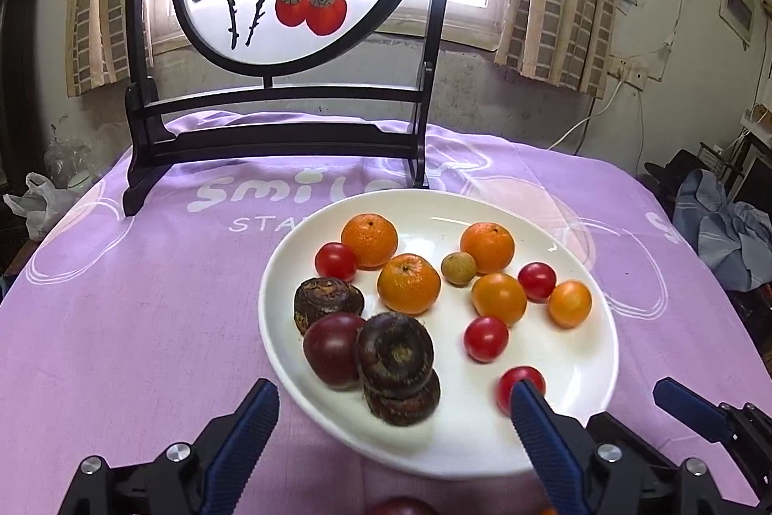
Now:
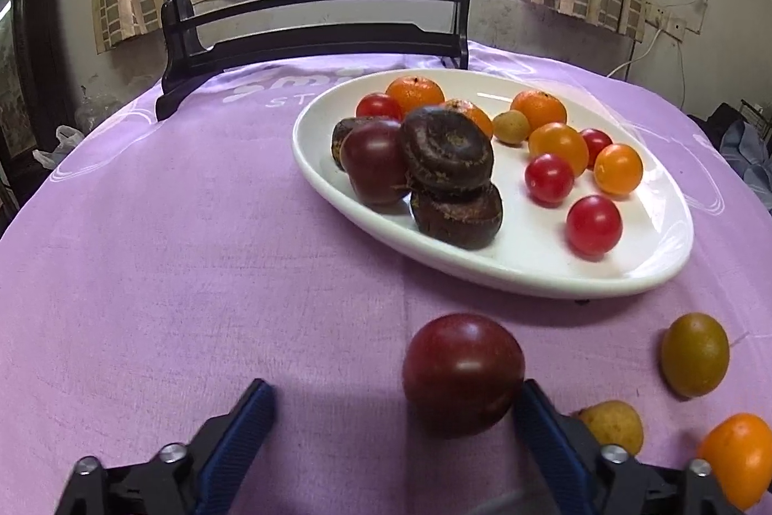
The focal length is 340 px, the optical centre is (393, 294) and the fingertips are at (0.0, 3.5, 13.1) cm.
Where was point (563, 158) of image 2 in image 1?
[501, 316]
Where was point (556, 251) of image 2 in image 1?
[486, 412]
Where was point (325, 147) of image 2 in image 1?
[288, 309]
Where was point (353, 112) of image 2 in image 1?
[312, 264]
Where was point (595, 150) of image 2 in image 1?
[538, 285]
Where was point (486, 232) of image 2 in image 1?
[425, 415]
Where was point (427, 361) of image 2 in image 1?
out of view
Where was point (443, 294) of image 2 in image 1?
[390, 471]
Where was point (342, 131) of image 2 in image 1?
[303, 298]
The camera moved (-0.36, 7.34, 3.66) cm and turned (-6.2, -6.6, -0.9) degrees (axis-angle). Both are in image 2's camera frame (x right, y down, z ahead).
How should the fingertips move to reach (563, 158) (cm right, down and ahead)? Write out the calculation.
Same point in image 1: (501, 316)
Lens distortion: too large to triangulate
Depth ≈ 17.4 cm
Right of the camera ≈ 10.2 cm
Down from the camera ≈ -8.2 cm
From the fingertips = (right, down, depth) − fingertips = (10.2, -8.2, 17.4) − (0.0, 3.5, 13.1) = (10.2, -11.7, 4.3) cm
Between the fingers? no
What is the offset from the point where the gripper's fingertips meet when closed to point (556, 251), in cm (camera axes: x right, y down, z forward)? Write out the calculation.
Same point in image 1: (486, 412)
Lens distortion: too large to triangulate
Depth ≈ 15.5 cm
Right of the camera ≈ 8.1 cm
Down from the camera ≈ -2.1 cm
From the fingertips = (right, down, depth) − fingertips = (8.1, -2.1, 15.5) − (0.0, 3.5, 13.1) = (8.1, -5.6, 2.4) cm
Between the fingers? no
